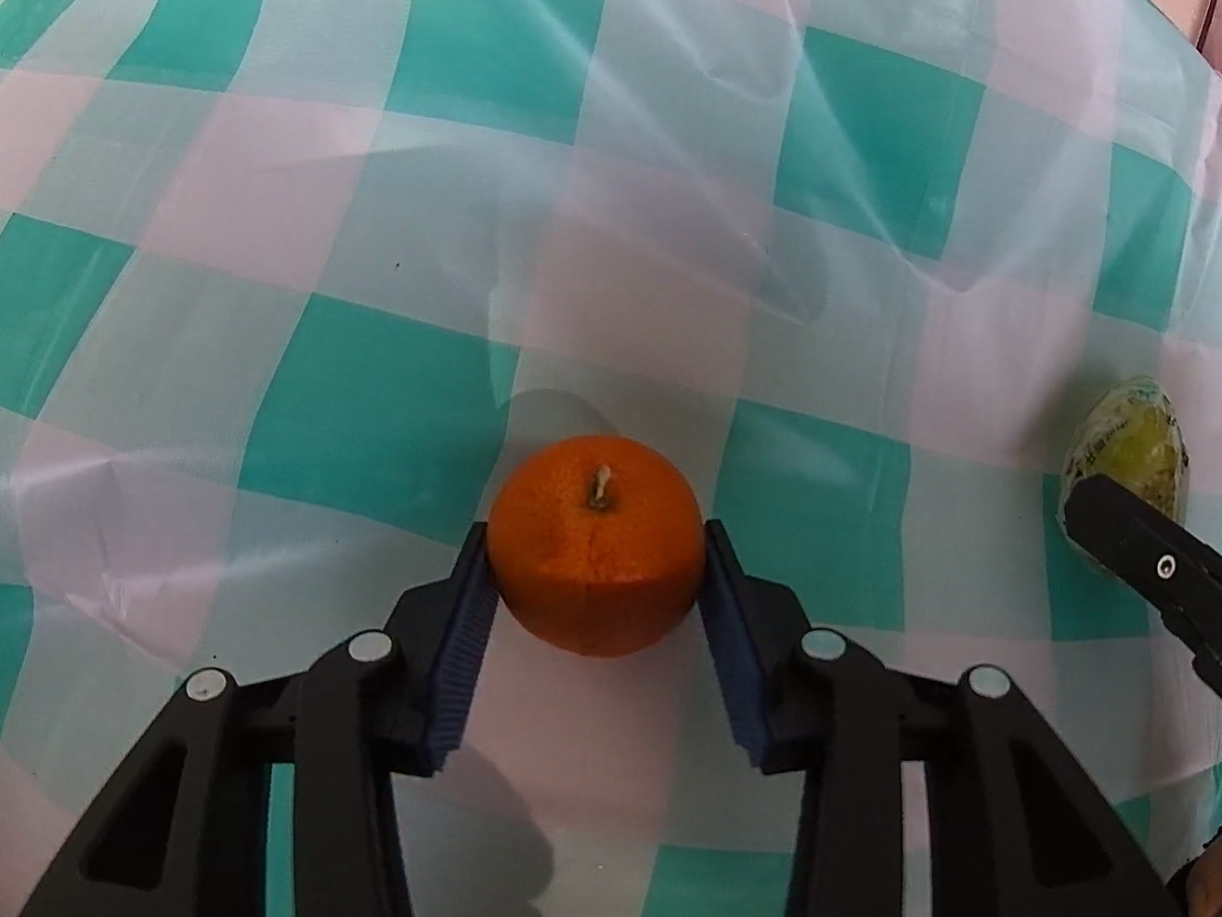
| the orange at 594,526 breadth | 4.1 centimeters |
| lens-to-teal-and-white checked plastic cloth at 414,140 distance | 14.0 centimeters |
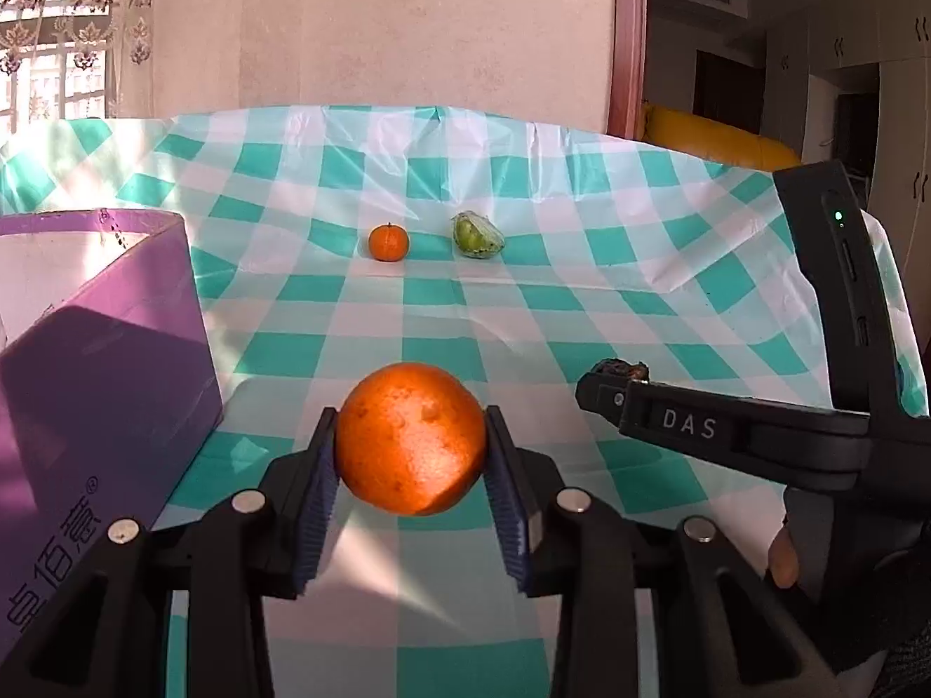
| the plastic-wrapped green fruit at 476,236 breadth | 6.0 centimeters |
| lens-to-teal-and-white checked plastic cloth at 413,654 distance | 12.3 centimeters |
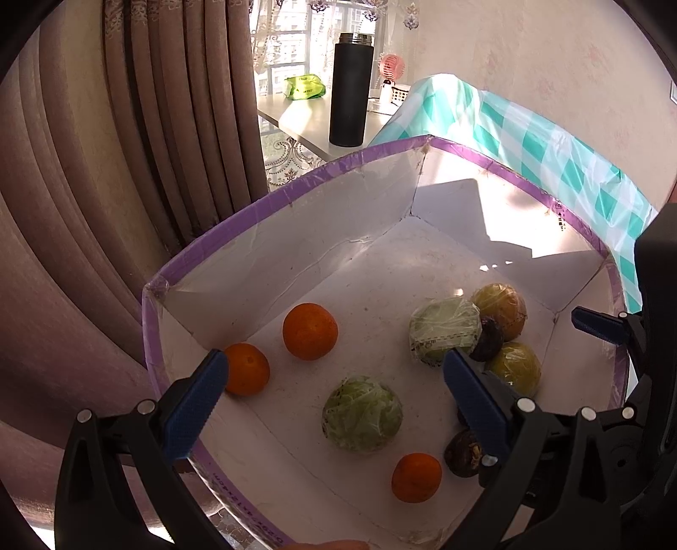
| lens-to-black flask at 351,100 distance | 36.8 centimeters |
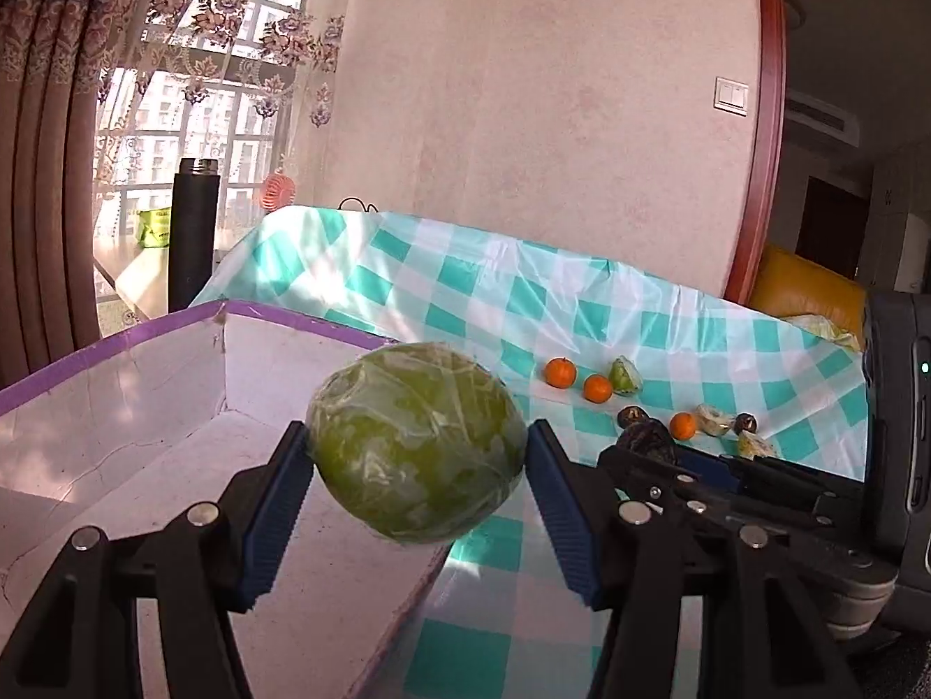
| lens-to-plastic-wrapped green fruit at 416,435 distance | 9.5 centimeters |
